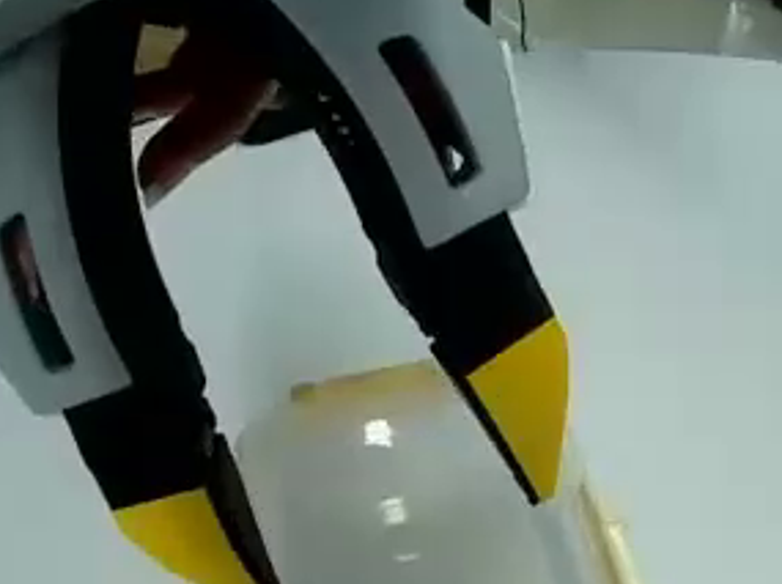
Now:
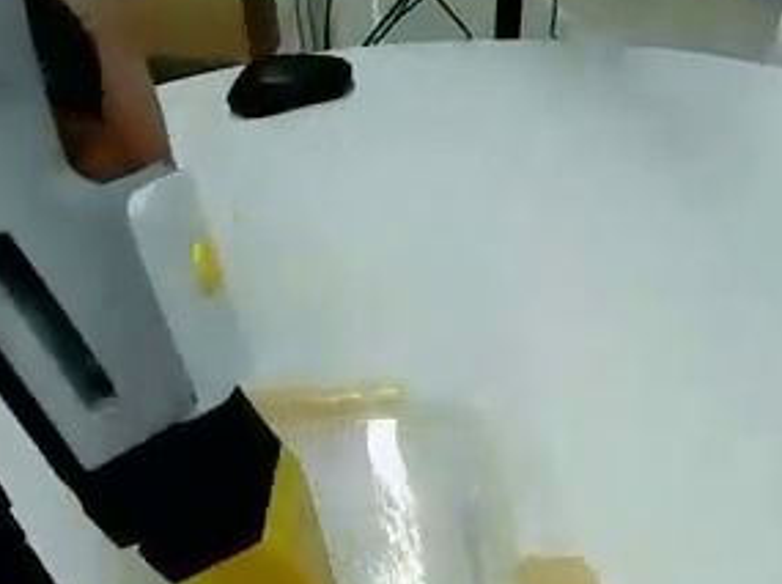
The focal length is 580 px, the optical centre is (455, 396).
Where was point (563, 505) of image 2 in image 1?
[595, 469]
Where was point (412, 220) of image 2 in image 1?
hidden
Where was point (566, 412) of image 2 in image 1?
[585, 387]
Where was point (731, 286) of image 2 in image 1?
[717, 263]
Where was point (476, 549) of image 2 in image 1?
[521, 516]
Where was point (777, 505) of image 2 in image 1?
out of view
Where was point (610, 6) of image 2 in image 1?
[562, 13]
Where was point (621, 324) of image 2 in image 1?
[623, 305]
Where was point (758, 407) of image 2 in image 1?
[756, 367]
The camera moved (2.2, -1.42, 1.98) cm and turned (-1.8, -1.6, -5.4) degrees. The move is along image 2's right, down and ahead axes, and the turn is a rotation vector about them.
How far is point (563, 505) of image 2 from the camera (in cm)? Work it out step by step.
In image 1: (595, 469)
Lens distortion: small
Without the rotation = (595, 469) rotated by (1.8, 1.6, 5.4) degrees = (605, 465)
Shift in x = 605 - 563 = 42 px
Pixels from centre = 605 - 455 = 150 px
Depth = (focal length × move right - pixels from centre × move ahead) / shift = (580 × 2.2 - 150 × 1.98) / 42 = (1276 - 297) / 42 = 979 / 42 = 23.3 cm
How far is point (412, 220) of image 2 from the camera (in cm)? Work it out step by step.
In image 1: hidden, so can't triangulate
Depth by eye ≈ 32.3 cm
